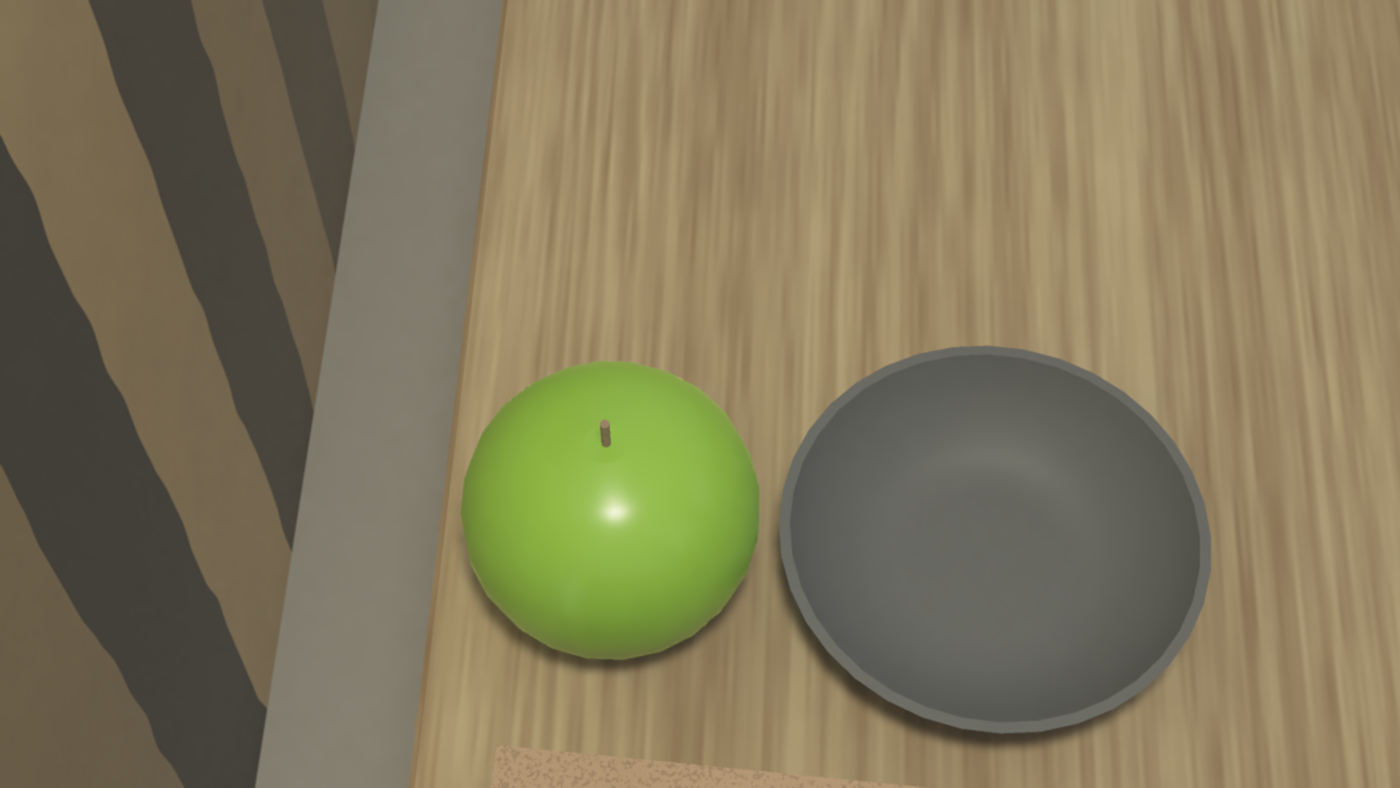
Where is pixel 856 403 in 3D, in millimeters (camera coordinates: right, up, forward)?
(45, -3, 615)

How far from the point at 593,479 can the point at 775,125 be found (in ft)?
0.624

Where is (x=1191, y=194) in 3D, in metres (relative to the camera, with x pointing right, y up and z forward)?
(0.155, 0.063, 0.684)

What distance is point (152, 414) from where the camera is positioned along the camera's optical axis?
3.441ft

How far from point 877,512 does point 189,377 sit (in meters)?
0.587

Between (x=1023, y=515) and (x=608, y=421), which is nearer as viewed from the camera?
(x=608, y=421)

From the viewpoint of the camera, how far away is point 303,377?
4.595 ft

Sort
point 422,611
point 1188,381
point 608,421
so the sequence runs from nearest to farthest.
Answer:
point 608,421 < point 1188,381 < point 422,611

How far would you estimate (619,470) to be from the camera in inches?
21.68

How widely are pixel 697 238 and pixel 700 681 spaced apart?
14.8 centimetres

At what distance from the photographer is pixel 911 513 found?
2.043 ft

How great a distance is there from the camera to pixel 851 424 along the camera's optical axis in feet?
2.025

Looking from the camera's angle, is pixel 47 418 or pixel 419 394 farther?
pixel 419 394

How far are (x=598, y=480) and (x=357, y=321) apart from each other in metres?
0.951

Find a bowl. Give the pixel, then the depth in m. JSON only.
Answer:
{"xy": [995, 539], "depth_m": 0.619}

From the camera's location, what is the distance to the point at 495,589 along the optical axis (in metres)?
0.568

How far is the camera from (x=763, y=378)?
65.0 centimetres

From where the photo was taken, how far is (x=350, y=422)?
1436mm
